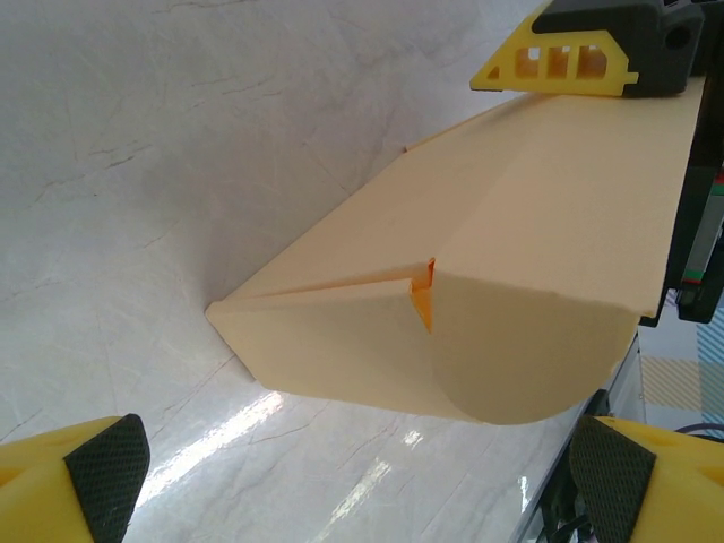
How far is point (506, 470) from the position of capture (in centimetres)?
34.9

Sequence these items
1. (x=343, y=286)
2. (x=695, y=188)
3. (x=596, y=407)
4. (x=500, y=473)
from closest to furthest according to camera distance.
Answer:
(x=343, y=286)
(x=695, y=188)
(x=500, y=473)
(x=596, y=407)

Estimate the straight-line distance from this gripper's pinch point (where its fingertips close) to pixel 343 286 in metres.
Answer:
0.039

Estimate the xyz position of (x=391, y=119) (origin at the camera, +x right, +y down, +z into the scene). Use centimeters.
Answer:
(2.0, -8.5, 24.6)

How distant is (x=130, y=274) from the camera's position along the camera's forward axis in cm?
14.5

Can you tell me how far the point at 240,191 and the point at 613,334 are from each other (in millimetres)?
140

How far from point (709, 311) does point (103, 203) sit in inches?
8.56

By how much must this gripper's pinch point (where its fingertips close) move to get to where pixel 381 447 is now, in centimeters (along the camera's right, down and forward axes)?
(1.3, 5.8, 14.5)

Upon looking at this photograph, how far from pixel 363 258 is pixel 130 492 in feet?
0.246

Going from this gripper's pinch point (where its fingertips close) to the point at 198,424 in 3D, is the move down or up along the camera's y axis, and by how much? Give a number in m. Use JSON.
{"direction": "down", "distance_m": 0.020}

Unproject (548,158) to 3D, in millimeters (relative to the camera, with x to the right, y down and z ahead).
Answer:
(53, -31, 122)

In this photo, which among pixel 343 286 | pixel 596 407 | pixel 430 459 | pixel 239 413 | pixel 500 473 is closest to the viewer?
pixel 343 286

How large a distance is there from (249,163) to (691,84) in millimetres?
156

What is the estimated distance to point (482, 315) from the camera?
89 mm

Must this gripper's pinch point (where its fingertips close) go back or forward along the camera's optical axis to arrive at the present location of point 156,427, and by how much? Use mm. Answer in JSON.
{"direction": "forward", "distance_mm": 58}

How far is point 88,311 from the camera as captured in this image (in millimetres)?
136

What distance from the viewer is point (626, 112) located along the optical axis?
5.21 inches

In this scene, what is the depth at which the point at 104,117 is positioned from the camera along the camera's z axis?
0.458 ft

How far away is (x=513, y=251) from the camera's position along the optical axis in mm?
92

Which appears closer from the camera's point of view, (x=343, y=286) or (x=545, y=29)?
(x=343, y=286)

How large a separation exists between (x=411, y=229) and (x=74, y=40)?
0.384 feet

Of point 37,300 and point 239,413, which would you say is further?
point 239,413

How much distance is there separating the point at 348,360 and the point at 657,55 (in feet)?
0.420

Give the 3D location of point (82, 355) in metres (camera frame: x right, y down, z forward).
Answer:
(-0.084, 0.025, 0.135)

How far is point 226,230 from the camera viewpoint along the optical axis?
0.562 feet

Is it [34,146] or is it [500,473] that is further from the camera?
[500,473]

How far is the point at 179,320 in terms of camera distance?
0.516ft
